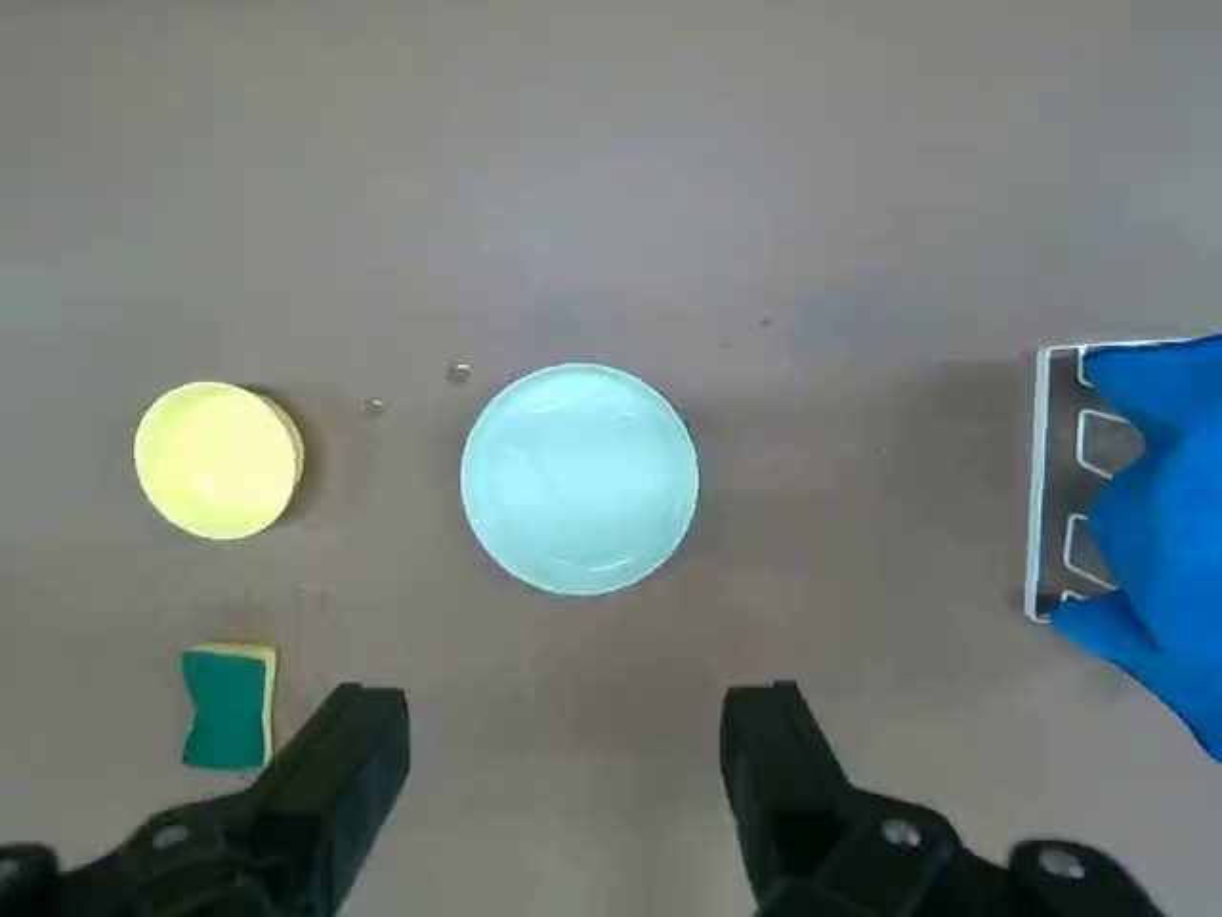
Toward the dish at [220, 459], how far does the plate at [579, 478] need to go in each camera direction: left/right, up/down, forward/back?
A: 28.5 cm to the right, then 1.5 cm up, then 0.8 cm back B: 28.5 cm to the left, then 1.5 cm up, then 0.8 cm back
B

I need the sponge at the plate at [579, 478]. Do I move it left or right in the picture?
A: right B: left
A

Is the sponge wider than 10 cm in width?
A: No B: Yes
A

Up or down: where is the sponge in the image relative to the plate at [579, 478]?
A: up B: down
B

